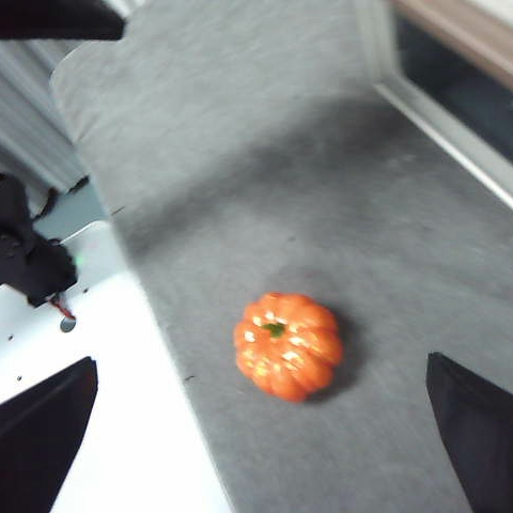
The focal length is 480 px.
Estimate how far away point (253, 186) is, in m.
0.503
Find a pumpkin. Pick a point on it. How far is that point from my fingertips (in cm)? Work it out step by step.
Where the fingertips would meet: pixel (265, 370), depth ≈ 12.3 cm
Pumpkin: pixel (288, 344), depth ≈ 36.0 cm
Ahead = object depth - fingertip depth = 36.0 - 12.3 = 23.7 cm
Right of the fingertips ≈ 1.9 cm
Down from the fingertips ≈ 3.8 cm
Distance = sqrt(ahead^2 + right^2 + down^2) = sqrt(23.7^2 + 1.9^2 + 3.8^2) = 24.1 cm
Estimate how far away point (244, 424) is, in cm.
39.5
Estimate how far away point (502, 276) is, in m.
0.381
